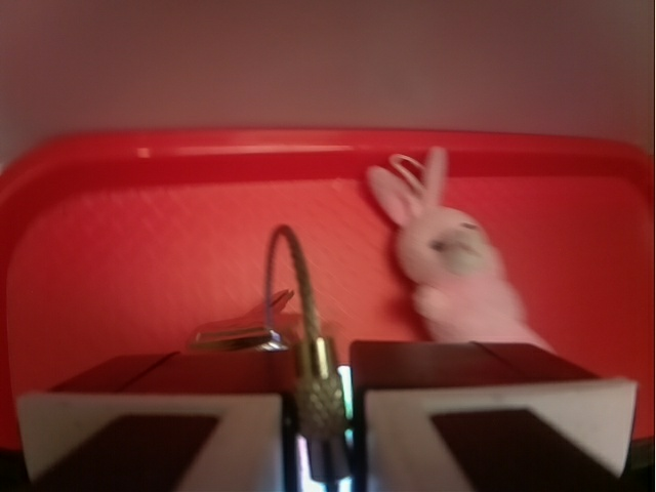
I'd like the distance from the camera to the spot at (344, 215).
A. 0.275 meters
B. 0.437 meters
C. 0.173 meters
C.
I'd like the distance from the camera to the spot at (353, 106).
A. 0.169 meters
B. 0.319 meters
A.
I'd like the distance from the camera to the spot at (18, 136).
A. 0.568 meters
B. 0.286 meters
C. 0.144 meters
C.
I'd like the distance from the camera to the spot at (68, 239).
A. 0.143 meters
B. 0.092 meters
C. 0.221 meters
A.
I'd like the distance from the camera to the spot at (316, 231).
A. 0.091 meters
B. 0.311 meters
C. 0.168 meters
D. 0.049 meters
C.
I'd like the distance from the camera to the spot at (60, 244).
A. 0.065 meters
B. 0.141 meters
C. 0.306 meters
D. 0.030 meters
B.
